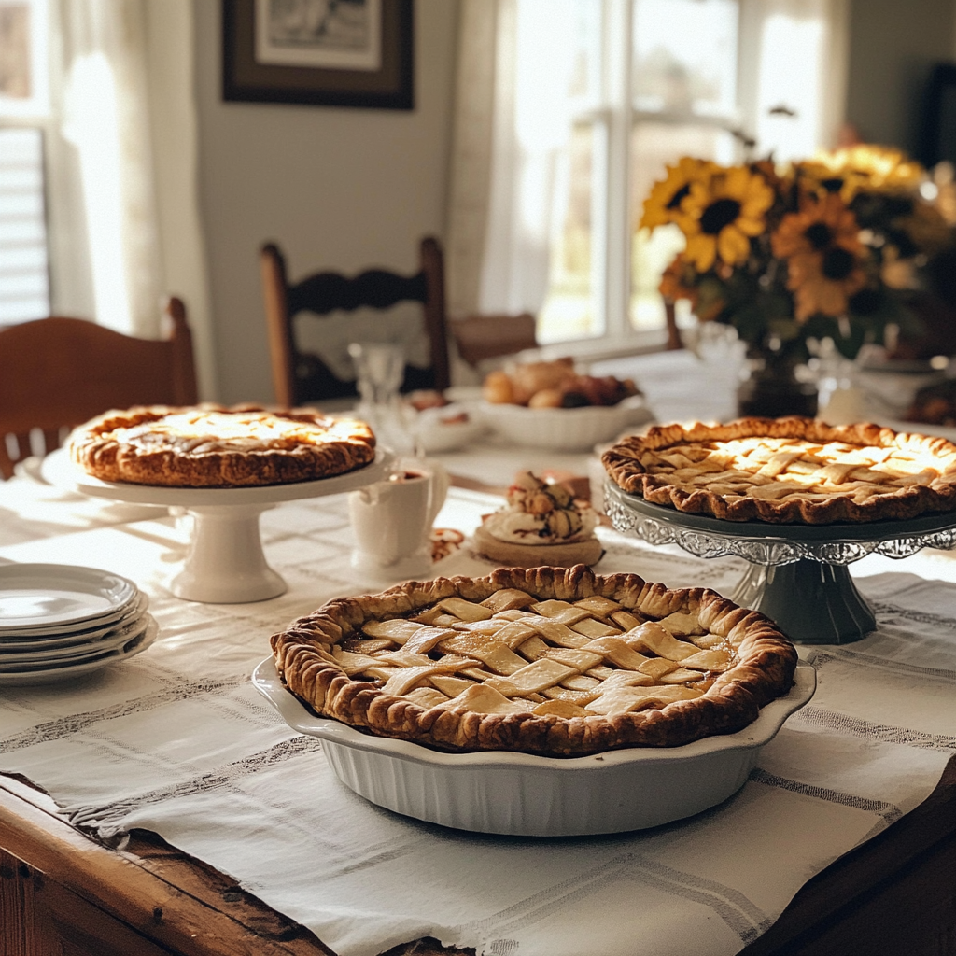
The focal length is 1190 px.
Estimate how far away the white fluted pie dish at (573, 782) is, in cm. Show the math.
Opposite edges: (251, 680), (815, 690)
Real size ≈ 33.4 cm
Size in pixels = √((815 - 251)² + (690 - 680)²) = 564 px
Depth = focal length · real size / size in pixels = 1190 · 33.4 / 564 = 70.5 cm
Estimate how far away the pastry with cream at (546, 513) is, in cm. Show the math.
Opposite edges: (474, 546), (602, 547)
Real size ≈ 13.7 cm
Size in pixels = √((602 - 474)² + (547 - 546)²) = 128 px
Depth = focal length · real size / size in pixels = 1190 · 13.7 / 128 = 127.4 cm
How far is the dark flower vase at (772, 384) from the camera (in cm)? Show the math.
Opposite edges: (737, 389), (817, 389)
Real size ≈ 12.2 cm
Size in pixels = 817 - 737 = 80 px
Depth = focal length · real size / size in pixels = 1190 · 12.2 / 80 = 181.5 cm
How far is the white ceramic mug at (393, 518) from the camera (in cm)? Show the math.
Opposite edges: (402, 457), (402, 578)
Real size ≈ 12.8 cm
Size in pixels = 578 - 457 = 121 px
Depth = focal length · real size / size in pixels = 1190 · 12.8 / 121 = 125.9 cm
